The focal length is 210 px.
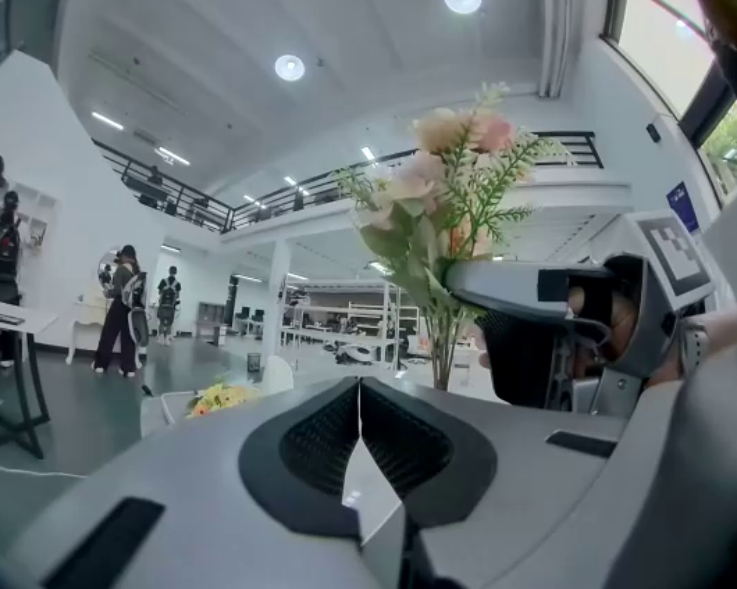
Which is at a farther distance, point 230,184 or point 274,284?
point 230,184

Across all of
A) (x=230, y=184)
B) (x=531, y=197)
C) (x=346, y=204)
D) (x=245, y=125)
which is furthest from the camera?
(x=230, y=184)

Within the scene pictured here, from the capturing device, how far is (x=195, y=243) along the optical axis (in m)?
3.814

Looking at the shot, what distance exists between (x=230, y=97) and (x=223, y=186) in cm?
321.3

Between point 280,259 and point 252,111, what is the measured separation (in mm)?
4082

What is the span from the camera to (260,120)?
12.780ft

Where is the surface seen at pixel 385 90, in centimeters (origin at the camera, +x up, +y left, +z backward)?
(394.5, -40.0, -302.9)

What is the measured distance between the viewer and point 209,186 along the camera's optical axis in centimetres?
559.3

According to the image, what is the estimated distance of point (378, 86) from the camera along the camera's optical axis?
3.028 m

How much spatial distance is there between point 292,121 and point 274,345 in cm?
517.6

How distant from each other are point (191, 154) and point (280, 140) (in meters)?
3.034

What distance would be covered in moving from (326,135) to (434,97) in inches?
96.36

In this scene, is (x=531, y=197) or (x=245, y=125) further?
(x=245, y=125)

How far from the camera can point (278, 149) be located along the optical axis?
4473mm

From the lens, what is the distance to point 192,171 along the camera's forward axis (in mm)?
4852

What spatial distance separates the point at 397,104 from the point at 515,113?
224.6 centimetres

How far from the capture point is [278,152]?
4.513 m

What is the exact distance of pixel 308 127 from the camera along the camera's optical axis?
3.983 m

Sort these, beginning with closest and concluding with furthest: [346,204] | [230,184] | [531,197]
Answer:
[531,197], [346,204], [230,184]

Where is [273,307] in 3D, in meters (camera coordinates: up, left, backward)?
(-0.236, 1.572, -3.279)

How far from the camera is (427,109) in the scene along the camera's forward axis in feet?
9.549

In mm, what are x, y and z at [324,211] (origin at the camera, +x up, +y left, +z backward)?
(1266, 665, -3008)
